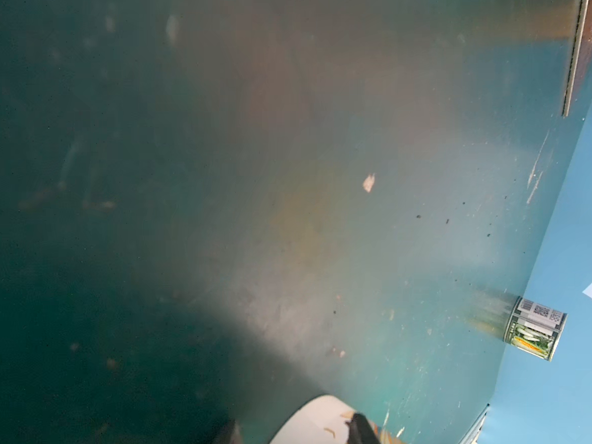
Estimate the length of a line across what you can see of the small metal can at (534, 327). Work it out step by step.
True size ≈ 6.4 cm
Edges: (526, 351), (542, 306)
Apparent size = √((542 - 526)² + (351 - 306)²) = 48 px
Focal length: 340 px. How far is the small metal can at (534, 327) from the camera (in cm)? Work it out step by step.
Depth = focal length × true size / apparent size = 340 × 6.4 / 48 = 45.3 cm
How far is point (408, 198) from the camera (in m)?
0.128
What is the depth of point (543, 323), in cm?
46.3
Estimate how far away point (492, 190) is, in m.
0.217
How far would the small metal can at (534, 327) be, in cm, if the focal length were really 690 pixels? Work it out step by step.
Depth = focal length × true size / apparent size = 690 × 6.4 / 48 = 92.0 cm
